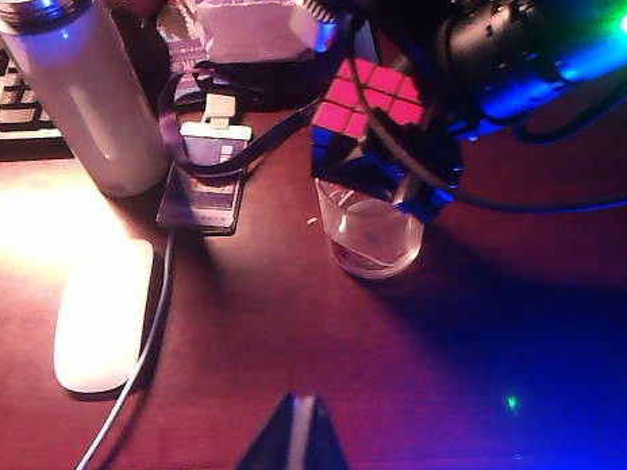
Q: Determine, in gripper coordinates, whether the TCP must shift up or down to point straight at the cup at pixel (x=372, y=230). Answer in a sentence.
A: In the end effector's frame, the vertical direction toward the cup at pixel (x=372, y=230) is down.
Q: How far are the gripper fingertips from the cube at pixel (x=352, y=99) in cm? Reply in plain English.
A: Straight-line range from the fingertips to the cube at pixel (x=352, y=99): 27.0 cm.
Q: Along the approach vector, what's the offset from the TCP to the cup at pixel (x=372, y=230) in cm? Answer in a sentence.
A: Along the tool axis, the cup at pixel (x=372, y=230) sits beyond the tool tip by 27.1 cm.
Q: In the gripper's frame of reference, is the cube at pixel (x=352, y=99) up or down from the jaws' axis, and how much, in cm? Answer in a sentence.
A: The gripper's vertical error to the cube at pixel (x=352, y=99), expressed in its own frame, is 6.2 cm down.
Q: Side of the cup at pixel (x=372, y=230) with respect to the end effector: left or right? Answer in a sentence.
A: In this image, the cup at pixel (x=372, y=230) sits on the gripper's right.
